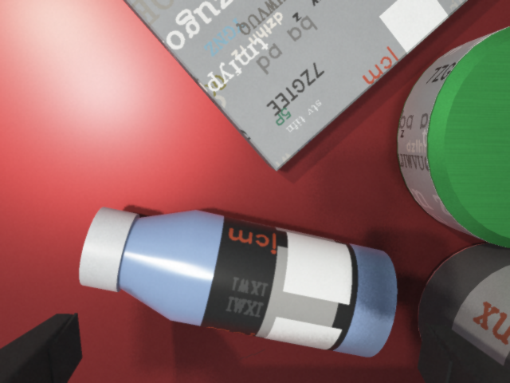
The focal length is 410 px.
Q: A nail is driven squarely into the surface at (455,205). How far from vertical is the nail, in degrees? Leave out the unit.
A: 45
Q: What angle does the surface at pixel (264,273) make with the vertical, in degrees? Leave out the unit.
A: 65
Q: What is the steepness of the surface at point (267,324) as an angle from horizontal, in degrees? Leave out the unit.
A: 26
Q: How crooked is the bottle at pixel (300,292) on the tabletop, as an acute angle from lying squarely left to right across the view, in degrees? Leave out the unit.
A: 13
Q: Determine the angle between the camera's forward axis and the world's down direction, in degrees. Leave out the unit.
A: 9
